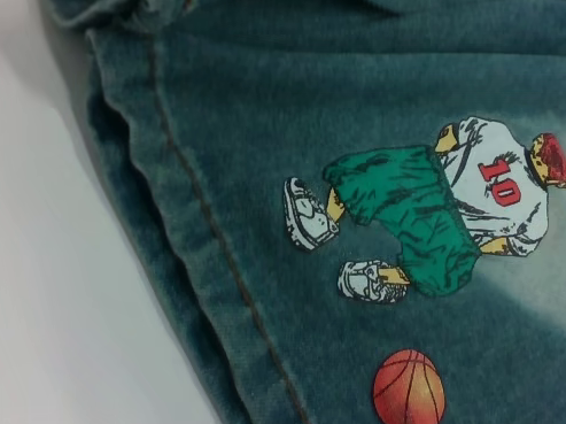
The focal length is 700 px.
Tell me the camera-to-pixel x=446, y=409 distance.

Roughly 0.220m from the viewpoint.

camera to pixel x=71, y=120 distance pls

Roughly 0.196m from the viewpoint.

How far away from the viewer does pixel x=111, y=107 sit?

Somewhere near 0.193m.

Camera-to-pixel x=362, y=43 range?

About 0.252m.

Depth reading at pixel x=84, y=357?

About 0.175m.

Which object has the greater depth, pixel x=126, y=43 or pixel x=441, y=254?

Pixel x=441, y=254 is deeper.

